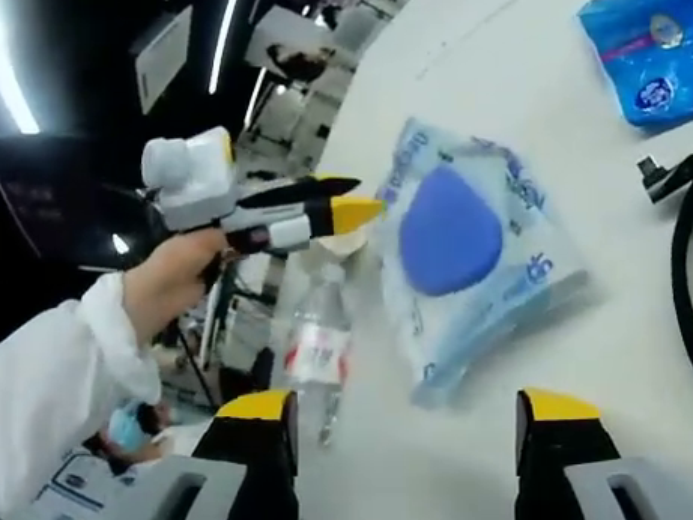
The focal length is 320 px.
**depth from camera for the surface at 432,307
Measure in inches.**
7.5 in

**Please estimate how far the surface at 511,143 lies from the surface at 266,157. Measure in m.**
4.918 m

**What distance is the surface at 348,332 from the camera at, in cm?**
29.7 cm

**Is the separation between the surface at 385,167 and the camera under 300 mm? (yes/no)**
no

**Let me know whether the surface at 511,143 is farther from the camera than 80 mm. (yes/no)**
yes

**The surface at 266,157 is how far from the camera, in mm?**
4656 mm

